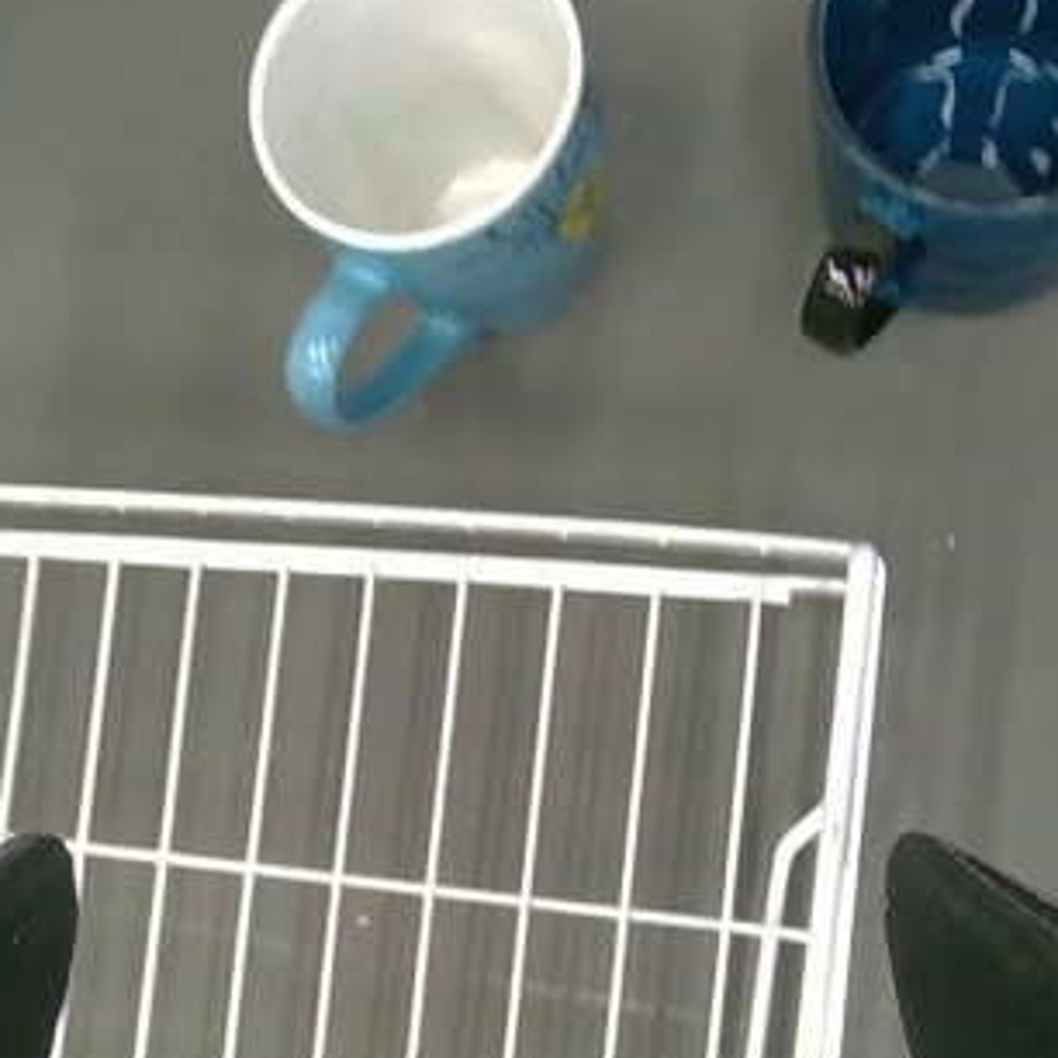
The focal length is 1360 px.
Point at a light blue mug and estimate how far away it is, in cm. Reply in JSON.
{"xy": [423, 112], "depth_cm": 38.2}
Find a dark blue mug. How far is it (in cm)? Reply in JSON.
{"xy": [1014, 1], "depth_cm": 35.3}
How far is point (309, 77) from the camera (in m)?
0.34
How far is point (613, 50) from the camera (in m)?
0.42
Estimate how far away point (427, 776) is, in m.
0.41
